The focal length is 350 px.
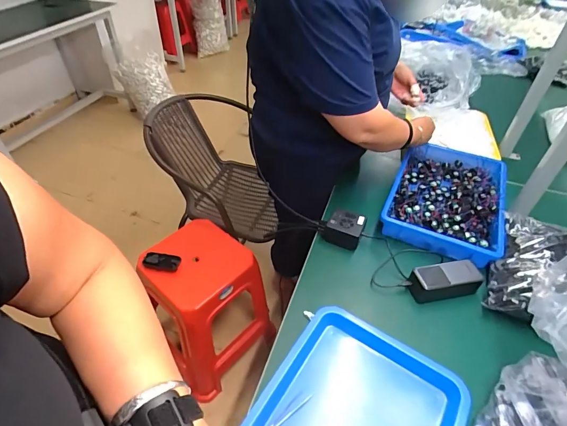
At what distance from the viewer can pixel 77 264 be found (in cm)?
28.5

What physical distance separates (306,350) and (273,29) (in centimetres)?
59.3

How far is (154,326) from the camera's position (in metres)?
0.311

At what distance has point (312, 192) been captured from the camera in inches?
42.92

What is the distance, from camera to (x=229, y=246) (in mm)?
1100

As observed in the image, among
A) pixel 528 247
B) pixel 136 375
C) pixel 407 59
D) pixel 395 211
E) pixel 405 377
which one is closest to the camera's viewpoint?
pixel 136 375

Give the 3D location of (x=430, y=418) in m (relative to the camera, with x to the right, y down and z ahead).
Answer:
(0.223, 0.312, 0.538)

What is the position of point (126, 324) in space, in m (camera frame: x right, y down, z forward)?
(-0.138, 0.098, 0.297)

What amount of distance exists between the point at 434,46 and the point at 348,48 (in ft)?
2.646

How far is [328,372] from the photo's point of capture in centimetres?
58.3

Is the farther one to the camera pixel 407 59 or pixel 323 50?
pixel 407 59

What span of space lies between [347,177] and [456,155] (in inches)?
12.10

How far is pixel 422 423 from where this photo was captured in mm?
536

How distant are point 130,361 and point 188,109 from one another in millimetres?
1353

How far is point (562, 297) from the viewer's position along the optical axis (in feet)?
1.484

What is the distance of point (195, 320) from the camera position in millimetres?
1049

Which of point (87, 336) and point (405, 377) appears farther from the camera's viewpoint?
point (405, 377)

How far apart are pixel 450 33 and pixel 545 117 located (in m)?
1.178

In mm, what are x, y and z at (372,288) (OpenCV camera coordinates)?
(178, 150, 702)

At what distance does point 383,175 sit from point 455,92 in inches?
18.66

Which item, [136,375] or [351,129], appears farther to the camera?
[351,129]

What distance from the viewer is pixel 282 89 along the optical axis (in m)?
0.793

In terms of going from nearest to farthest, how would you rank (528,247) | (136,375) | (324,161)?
(136,375), (528,247), (324,161)
